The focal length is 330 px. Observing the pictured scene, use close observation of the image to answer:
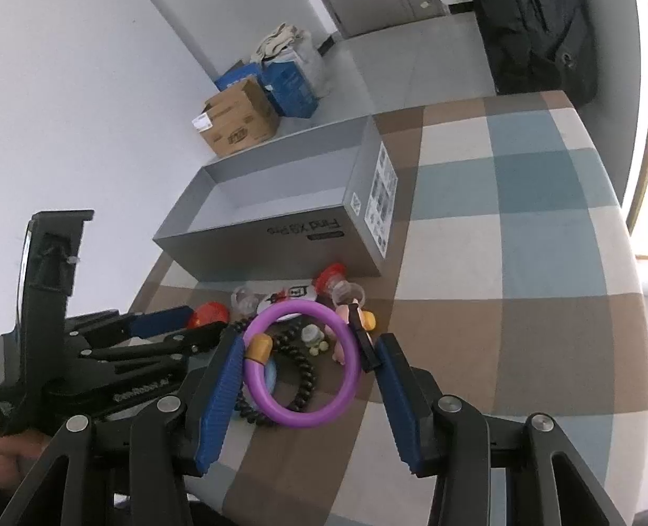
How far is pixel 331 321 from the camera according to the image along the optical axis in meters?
0.125

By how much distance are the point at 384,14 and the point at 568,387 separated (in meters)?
2.571

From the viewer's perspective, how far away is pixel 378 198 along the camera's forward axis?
0.206m

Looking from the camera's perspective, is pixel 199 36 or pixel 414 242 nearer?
pixel 414 242

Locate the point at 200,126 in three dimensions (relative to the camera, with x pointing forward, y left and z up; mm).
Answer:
(1088, 464, 516)

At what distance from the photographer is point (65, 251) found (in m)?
0.113

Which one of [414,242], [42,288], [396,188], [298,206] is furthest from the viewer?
[298,206]

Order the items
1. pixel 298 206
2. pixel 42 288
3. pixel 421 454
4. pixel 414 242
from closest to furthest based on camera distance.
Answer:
pixel 421 454, pixel 42 288, pixel 414 242, pixel 298 206

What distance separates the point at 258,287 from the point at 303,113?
130.7 centimetres

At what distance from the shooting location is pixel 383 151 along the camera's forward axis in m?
0.224

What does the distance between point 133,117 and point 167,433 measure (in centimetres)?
121.5

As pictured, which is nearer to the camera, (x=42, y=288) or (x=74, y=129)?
(x=42, y=288)

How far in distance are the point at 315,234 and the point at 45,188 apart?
101.2cm

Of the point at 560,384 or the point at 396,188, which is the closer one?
the point at 560,384

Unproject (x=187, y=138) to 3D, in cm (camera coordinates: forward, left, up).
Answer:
(113.7, 53.5, 49.2)

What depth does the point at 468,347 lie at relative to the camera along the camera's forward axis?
0.149 m

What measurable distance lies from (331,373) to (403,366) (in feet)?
0.292

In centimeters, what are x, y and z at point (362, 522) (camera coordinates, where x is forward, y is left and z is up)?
(11.5, -1.9, -12.0)

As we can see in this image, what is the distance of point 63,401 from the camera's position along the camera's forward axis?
103 mm

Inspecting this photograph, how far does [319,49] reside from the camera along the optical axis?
197.8 centimetres

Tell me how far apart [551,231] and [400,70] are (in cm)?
152.5

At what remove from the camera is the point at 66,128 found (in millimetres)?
730

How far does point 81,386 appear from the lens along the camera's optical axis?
113mm
